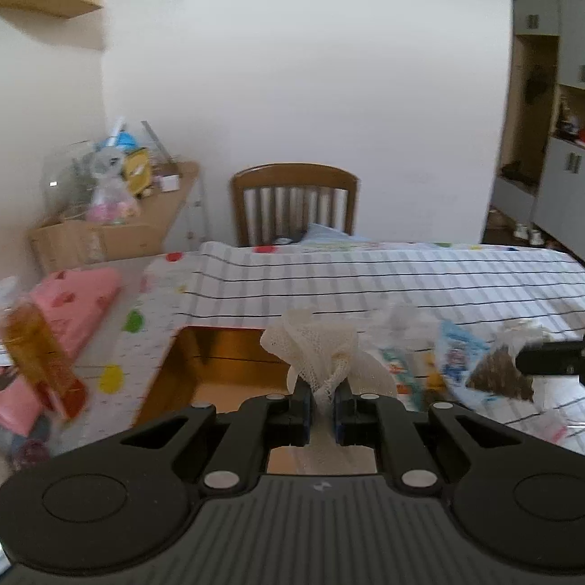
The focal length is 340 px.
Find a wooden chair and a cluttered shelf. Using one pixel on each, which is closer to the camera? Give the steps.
Wooden chair: pixel (293, 203), depth ≈ 121.5 cm
Cluttered shelf: pixel (113, 194), depth ≈ 64.8 cm
Depths: 64.8 < 121.5
Answer: cluttered shelf
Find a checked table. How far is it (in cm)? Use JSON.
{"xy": [415, 279], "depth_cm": 59.1}
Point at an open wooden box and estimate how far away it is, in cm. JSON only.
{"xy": [217, 356], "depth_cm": 40.2}
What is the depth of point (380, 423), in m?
0.088
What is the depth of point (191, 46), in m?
0.848
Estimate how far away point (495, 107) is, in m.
1.139
